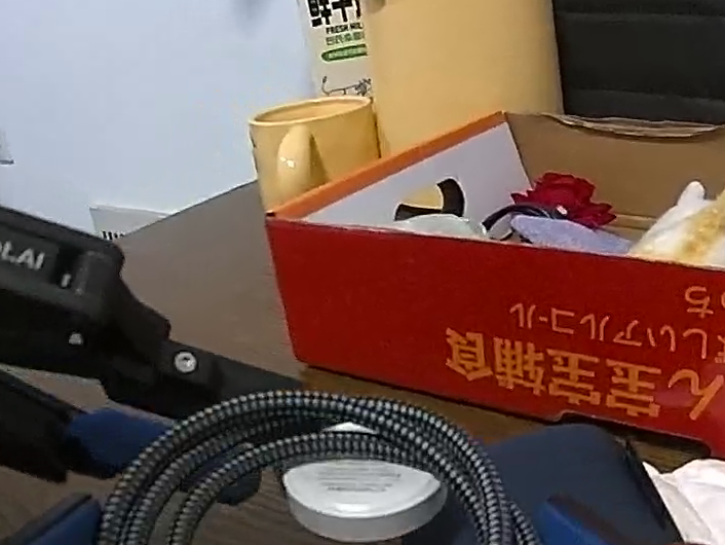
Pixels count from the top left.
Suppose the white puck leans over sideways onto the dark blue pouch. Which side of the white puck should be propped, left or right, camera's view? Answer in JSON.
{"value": "right"}
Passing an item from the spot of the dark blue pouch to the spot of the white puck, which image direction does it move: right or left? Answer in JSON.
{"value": "left"}
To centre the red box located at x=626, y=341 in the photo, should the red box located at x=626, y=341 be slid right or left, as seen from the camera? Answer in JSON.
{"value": "left"}
